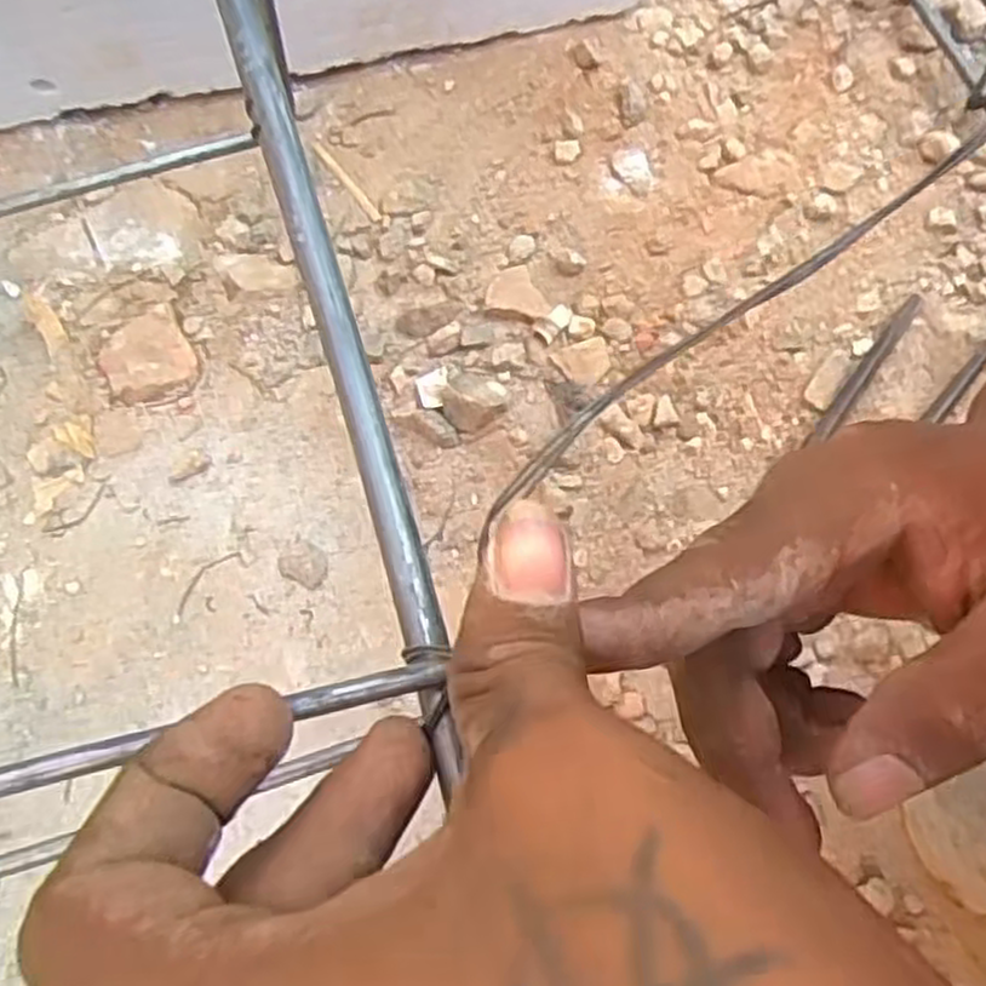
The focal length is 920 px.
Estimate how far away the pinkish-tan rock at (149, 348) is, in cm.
48.6
